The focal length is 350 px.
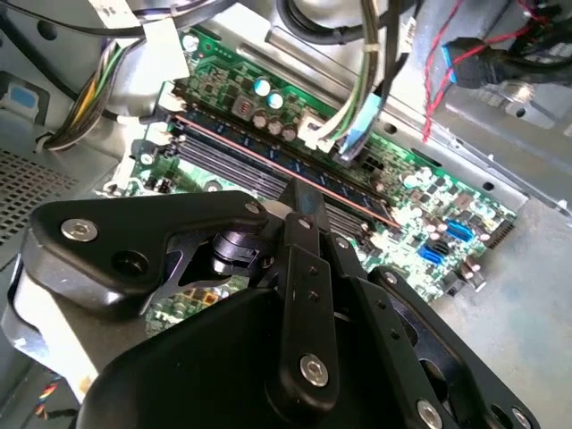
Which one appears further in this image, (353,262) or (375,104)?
(375,104)

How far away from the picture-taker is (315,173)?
0.20 m

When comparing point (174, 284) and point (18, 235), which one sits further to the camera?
point (18, 235)

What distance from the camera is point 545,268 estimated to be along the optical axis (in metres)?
0.22

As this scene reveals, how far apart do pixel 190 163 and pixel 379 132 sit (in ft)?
0.39

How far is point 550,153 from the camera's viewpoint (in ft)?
0.43

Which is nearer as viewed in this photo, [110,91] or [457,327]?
[110,91]

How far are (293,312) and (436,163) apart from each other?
7.62 inches

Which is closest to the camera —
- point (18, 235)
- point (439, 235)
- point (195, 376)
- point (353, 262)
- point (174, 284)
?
point (195, 376)

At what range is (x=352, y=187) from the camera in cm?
21.8

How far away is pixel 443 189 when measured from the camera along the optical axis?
0.764 ft

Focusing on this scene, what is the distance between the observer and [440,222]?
0.24m

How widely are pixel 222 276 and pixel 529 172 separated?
0.406ft

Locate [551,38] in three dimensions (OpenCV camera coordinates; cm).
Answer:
(11.0, -7.3, 14.5)

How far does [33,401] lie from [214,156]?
7.89 inches

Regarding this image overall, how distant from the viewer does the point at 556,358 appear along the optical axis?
0.19 metres

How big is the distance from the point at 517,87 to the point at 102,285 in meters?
0.17

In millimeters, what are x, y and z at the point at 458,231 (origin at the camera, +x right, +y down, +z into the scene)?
(121, 12, 244)

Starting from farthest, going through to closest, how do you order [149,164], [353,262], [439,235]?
[439,235]
[149,164]
[353,262]

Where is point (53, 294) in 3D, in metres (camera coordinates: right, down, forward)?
(-0.043, 0.015, 0.065)

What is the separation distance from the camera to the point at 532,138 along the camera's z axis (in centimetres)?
14.2

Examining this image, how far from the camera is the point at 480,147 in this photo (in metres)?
0.17

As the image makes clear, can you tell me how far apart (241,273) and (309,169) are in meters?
0.10
